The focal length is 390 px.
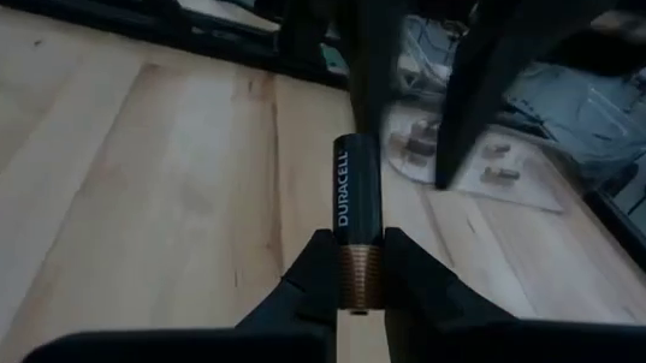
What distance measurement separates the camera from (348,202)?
10.7 cm

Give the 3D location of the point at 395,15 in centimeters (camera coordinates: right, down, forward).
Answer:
(2.3, -5.2, 12.3)

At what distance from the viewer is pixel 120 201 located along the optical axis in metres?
0.26

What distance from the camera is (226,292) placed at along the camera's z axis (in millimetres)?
237

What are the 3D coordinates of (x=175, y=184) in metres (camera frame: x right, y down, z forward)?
(-0.108, 0.002, 0.285)

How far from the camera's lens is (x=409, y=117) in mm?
472

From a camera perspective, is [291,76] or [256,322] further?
[291,76]

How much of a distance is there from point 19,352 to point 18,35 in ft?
1.02

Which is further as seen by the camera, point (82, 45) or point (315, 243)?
point (82, 45)

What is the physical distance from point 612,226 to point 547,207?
81mm

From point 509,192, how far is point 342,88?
226 mm

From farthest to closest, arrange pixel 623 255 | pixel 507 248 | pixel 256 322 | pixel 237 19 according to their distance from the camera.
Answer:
1. pixel 237 19
2. pixel 623 255
3. pixel 507 248
4. pixel 256 322

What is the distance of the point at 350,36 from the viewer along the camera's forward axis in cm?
14.6

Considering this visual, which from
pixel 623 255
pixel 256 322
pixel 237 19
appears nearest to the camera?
pixel 256 322

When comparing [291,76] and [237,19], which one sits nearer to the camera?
[291,76]

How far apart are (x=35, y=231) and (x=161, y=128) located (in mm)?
131

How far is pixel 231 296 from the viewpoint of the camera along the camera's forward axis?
0.24m

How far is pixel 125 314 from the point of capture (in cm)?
20.7

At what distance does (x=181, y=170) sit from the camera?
0.30 m

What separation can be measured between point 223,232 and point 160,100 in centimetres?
15.7

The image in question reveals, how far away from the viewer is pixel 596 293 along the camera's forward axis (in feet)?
1.17

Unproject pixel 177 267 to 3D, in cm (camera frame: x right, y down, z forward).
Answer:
(-8.9, 5.3, 23.8)
